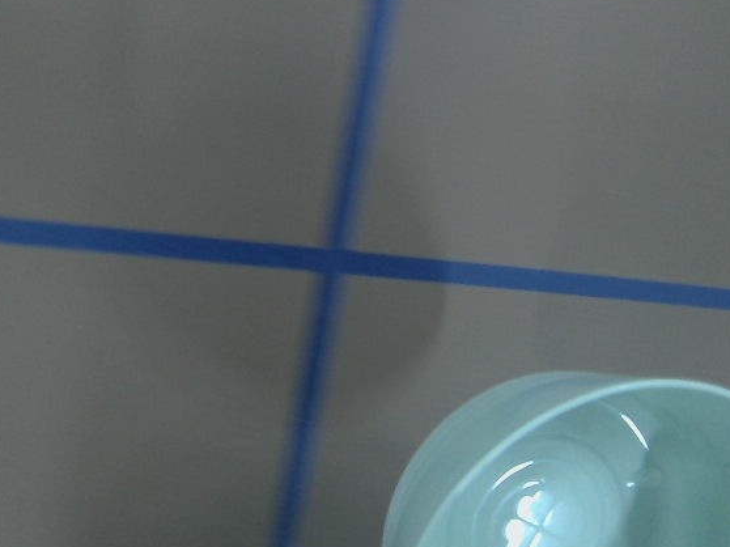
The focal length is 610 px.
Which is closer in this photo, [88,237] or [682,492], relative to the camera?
[682,492]

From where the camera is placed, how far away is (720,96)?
269 mm

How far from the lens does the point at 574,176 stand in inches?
10.34

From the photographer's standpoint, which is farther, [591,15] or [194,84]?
[591,15]

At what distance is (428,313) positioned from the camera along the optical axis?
0.260 meters

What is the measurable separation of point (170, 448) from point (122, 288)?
2.74 inches

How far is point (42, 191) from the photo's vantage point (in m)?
0.224

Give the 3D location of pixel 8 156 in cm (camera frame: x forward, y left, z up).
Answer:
(22.0, 13.1, 4.3)

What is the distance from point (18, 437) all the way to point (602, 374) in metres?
0.251

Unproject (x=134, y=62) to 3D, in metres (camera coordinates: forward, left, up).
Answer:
(0.223, 0.086, 0.078)

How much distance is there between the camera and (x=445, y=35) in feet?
0.796

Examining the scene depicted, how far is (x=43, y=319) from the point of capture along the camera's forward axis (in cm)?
23.2

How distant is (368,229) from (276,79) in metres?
0.069

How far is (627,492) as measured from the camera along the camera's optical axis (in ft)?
0.693

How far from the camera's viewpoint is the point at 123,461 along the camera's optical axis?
24.7 cm

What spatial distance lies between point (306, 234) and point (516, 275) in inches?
3.64

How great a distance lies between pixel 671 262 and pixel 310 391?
0.563ft

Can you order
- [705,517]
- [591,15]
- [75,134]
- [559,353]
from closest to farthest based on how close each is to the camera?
[705,517]
[75,134]
[591,15]
[559,353]

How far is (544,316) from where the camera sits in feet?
0.889

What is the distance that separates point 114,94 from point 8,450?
0.146 metres

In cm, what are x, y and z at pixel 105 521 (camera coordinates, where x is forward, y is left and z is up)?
(24.9, 10.8, -10.4)

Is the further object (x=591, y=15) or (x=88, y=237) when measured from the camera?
(x=591, y=15)

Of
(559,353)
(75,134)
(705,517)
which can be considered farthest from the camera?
(559,353)
